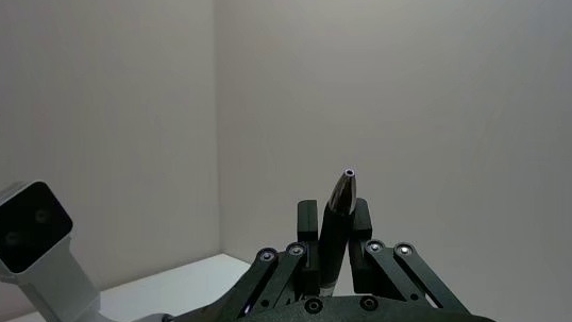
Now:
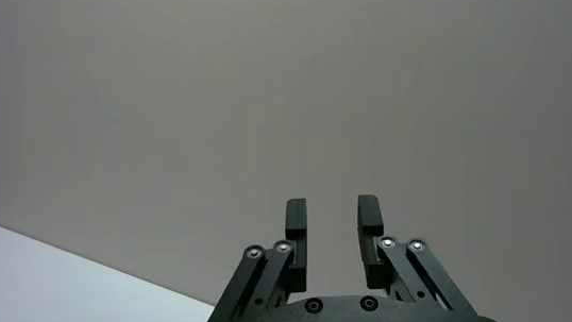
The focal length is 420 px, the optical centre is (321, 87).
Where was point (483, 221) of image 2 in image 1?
out of view
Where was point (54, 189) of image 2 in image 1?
[266, 229]
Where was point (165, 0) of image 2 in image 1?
[335, 86]
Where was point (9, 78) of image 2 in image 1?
[228, 149]
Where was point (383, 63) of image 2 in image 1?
[510, 123]
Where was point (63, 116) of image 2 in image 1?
[268, 175]
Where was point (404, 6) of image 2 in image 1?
[522, 79]
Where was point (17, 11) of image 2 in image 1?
[231, 101]
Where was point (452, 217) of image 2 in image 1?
out of view
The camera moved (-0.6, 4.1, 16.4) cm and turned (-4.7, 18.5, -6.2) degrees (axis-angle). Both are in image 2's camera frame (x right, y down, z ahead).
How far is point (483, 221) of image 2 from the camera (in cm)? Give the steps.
Match in image 1: out of view, so can't triangulate
Estimated depth ≈ 38.7 cm
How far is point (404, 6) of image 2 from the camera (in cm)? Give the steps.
Match in image 1: (522, 79)
Lens distortion: small
With the camera's turn undone = (522, 79) rotated by (4.7, -18.5, 6.2) degrees = (375, 59)
Shift in y = 59 - 6 = 53 px
Pixels from centre = 59 - 87 = -28 px
Depth = (focal length · move down - pixels from centre · move ahead) / shift = (420 · 4.1 - (-28) · 16.4) / 53 = (1722 - (-459.2)) / 53 = 2181.2 / 53 = 41.2 cm
